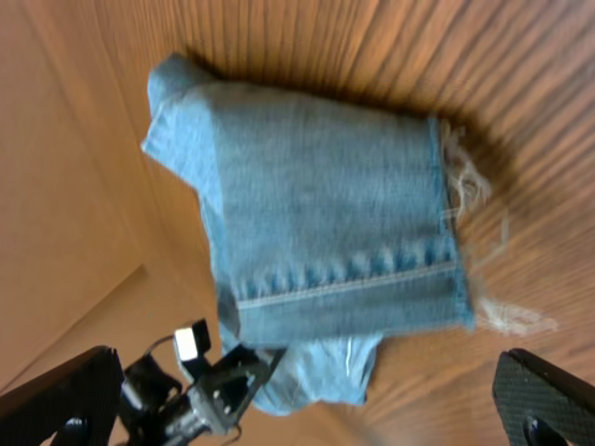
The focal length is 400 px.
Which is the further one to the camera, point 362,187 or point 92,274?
point 92,274

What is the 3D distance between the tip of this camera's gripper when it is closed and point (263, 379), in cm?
39.6

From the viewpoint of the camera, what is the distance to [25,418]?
6.5 centimetres

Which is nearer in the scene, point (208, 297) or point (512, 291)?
point (512, 291)

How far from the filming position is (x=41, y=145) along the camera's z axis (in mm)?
573

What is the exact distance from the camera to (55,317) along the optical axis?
934 mm

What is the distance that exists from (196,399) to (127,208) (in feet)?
1.41

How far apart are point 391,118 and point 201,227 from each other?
14.50 inches

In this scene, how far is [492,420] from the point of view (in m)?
0.30

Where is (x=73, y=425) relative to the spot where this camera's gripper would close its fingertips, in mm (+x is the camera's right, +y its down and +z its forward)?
(-47, 6, -14)

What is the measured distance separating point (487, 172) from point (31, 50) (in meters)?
0.52

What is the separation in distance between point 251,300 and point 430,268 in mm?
80

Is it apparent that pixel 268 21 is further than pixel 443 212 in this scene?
Yes

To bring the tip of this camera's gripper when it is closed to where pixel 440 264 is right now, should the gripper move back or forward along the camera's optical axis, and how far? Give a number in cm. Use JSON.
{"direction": "forward", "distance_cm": 5.2}

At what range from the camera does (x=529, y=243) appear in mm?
171

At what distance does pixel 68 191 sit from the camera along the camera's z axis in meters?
0.68

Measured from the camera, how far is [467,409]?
0.31 metres

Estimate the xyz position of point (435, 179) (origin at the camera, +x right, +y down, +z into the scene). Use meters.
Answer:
(0.052, -0.016, 0.148)

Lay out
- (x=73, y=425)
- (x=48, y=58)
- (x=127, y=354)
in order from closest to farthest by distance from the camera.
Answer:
(x=73, y=425) → (x=48, y=58) → (x=127, y=354)

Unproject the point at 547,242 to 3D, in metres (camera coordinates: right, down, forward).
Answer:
(0.105, 0.008, 0.164)

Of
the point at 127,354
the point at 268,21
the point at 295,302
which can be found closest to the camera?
the point at 295,302

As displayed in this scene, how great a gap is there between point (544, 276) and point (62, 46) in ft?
1.59

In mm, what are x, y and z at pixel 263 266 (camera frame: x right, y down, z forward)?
(-15, 19, 178)

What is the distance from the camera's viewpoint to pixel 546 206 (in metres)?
0.15

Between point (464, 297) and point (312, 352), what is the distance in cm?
33.7

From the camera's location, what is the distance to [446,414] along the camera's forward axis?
0.35 meters

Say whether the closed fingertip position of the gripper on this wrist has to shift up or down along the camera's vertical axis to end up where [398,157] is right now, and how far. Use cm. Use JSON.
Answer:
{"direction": "up", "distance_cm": 6.0}
